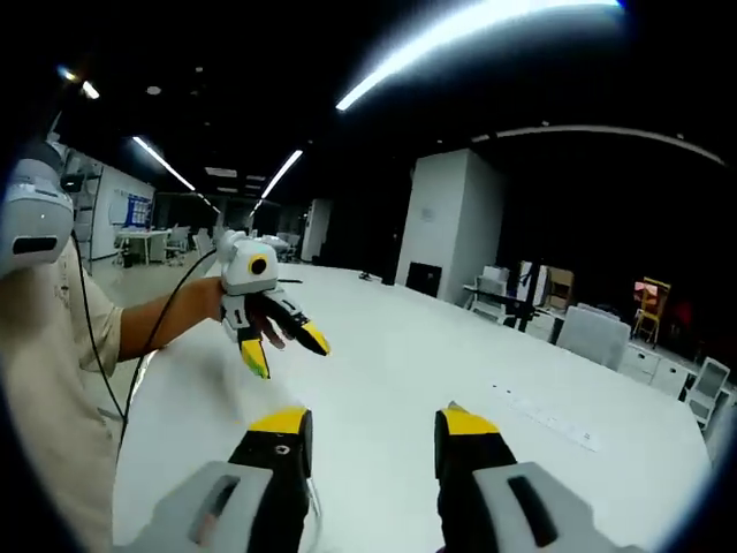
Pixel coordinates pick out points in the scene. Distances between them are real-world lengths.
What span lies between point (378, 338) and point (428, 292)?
239.5cm

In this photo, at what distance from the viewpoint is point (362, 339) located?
0.582 m

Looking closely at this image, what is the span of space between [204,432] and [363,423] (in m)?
0.201

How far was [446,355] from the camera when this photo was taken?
1.855 ft

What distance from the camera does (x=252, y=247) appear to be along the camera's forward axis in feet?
0.966

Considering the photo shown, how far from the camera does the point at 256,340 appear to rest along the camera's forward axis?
0.838ft

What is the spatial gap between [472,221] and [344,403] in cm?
303.1

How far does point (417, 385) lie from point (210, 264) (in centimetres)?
134.2

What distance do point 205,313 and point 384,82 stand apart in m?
2.648

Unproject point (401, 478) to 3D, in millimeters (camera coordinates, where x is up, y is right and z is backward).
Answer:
(-195, 31, -199)

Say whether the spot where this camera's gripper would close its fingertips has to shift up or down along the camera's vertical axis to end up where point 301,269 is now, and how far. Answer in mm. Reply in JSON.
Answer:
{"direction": "up", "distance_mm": 211}

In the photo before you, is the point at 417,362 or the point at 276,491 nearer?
the point at 276,491

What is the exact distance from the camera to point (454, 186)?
2.734 meters

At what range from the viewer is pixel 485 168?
2.739 metres

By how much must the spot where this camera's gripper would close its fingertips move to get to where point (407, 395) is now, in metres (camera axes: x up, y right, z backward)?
(-0.113, 0.046, -0.241)

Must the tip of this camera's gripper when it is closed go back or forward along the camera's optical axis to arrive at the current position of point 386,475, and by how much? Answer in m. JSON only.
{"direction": "forward", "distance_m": 0.075}

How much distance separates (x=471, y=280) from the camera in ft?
10.147

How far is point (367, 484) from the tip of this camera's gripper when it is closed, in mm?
149

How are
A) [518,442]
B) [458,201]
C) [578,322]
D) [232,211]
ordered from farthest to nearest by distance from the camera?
[232,211] > [458,201] > [578,322] > [518,442]

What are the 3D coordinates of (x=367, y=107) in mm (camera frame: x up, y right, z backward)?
(2210, -49, -2313)

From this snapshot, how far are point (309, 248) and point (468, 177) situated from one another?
3762 mm

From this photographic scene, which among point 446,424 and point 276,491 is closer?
point 276,491

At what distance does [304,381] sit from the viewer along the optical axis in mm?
356

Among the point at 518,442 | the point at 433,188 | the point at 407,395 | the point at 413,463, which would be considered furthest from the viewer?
the point at 433,188

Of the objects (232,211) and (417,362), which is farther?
(232,211)

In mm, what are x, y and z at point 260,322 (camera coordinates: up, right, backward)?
(-45, -167, -338)

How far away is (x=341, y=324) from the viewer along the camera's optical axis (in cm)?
66.5
